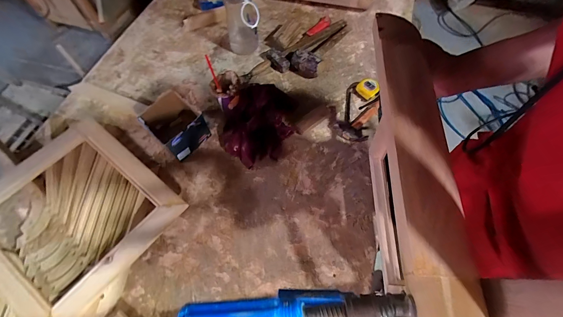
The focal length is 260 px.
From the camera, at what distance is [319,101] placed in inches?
34.65

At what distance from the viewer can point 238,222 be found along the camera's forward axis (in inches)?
27.47

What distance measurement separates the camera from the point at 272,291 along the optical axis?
0.620 meters

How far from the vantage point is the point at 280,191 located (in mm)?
736

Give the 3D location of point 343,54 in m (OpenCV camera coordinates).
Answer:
(0.234, -0.392, 0.979)

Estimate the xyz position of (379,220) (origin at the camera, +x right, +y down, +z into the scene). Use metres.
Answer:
(0.240, 0.151, 0.641)

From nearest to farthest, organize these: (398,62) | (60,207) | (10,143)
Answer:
(398,62), (60,207), (10,143)

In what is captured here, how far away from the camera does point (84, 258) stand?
0.600 metres

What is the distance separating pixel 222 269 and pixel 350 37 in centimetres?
91.4

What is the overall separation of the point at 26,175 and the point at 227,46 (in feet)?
2.382

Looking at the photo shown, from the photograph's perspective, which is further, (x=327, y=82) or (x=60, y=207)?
(x=327, y=82)

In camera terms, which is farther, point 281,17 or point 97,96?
point 281,17

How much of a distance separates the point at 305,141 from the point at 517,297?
0.639 m

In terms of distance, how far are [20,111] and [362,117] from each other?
1.733 metres

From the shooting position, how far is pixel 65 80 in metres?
1.764

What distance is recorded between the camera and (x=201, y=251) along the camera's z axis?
66.1cm

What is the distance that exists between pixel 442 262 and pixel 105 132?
76.1 cm

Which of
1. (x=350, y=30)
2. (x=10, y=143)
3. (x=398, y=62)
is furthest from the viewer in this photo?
(x=10, y=143)

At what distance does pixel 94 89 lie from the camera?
845 mm

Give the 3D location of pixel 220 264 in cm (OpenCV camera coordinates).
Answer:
(-15.1, 26.3, 64.8)

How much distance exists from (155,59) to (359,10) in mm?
804

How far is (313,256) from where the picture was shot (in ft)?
2.154

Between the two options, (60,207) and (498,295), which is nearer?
(498,295)
